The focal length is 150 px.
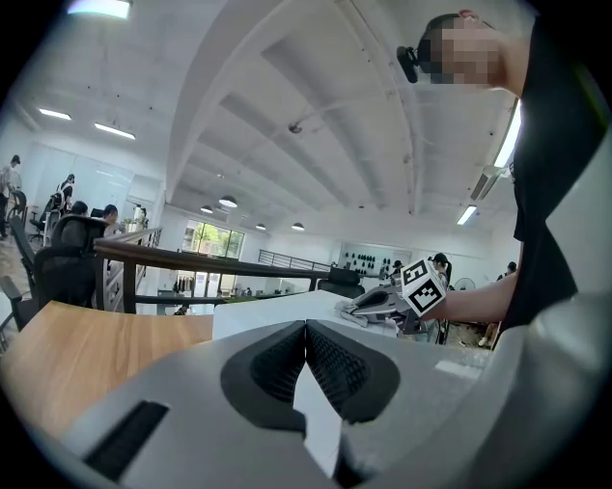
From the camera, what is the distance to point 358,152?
2855 millimetres

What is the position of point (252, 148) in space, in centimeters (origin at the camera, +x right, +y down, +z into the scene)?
(-140.9, -254.3, 331.7)

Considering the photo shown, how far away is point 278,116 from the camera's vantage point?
228.2 centimetres

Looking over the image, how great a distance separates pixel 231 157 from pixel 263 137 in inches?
52.74

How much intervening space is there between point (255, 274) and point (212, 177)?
5.50 meters

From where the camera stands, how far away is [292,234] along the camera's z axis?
6646 millimetres

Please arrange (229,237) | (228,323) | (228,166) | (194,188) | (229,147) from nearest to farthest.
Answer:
(228,323) < (229,147) < (228,166) < (194,188) < (229,237)

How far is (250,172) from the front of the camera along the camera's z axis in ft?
14.24

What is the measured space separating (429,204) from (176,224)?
9961 mm

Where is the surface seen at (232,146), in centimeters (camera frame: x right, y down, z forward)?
(-205.1, -274.0, 336.5)

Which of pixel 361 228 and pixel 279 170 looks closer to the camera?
pixel 279 170

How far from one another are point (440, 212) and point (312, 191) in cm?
475.3

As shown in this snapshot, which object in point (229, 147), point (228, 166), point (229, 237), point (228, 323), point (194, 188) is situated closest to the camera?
point (228, 323)

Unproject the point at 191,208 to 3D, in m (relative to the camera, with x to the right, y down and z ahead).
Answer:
(-5.098, -1.599, 5.470)

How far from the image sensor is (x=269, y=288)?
7.64 meters

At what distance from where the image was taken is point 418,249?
4319 millimetres

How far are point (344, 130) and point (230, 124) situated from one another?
8.261 ft

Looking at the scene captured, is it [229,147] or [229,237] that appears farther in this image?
[229,237]

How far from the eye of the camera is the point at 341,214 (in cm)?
582.3

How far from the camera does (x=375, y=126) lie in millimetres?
2038

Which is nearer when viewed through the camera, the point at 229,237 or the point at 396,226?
the point at 396,226

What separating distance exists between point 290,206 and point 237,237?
3050 millimetres

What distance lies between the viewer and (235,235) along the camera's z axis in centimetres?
686.7
